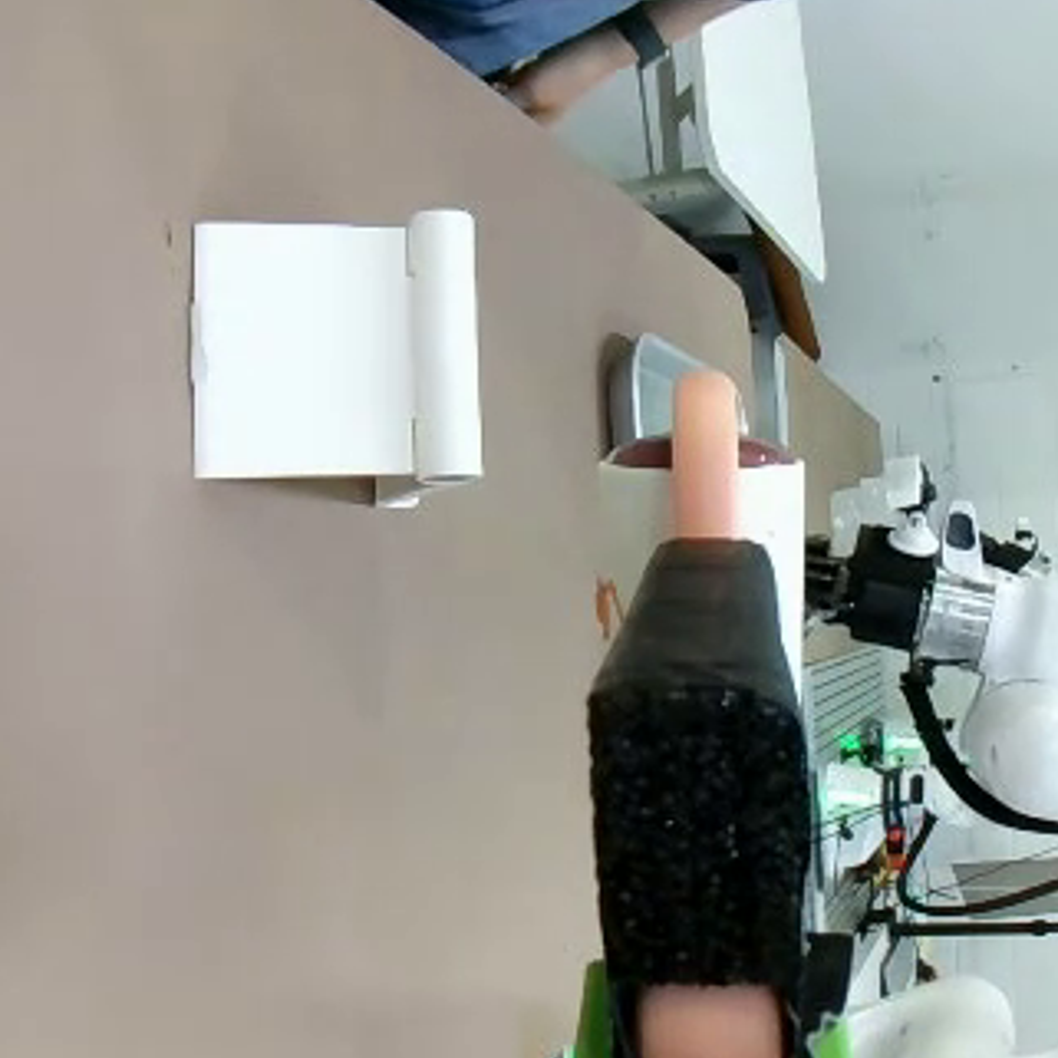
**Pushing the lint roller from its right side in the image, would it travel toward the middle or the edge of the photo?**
The middle

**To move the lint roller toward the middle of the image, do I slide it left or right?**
Left

